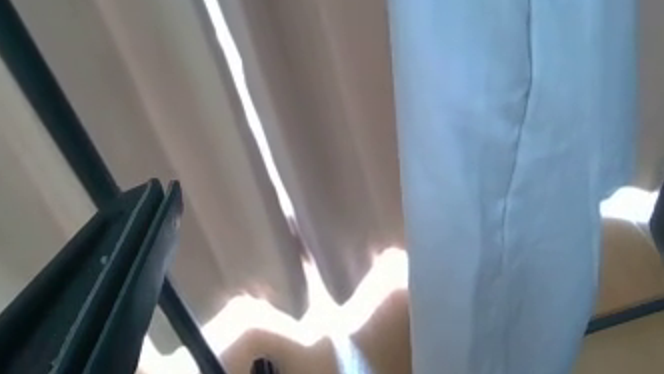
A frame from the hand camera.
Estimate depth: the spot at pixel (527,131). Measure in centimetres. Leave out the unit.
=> 29.9
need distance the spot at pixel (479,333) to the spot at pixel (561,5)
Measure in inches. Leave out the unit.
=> 7.5
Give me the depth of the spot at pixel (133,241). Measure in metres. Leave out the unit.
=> 0.134
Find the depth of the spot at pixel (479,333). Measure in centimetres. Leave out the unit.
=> 37.3
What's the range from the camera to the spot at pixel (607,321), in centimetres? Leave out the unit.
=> 92.1
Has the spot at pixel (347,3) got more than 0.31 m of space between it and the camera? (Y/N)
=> Y
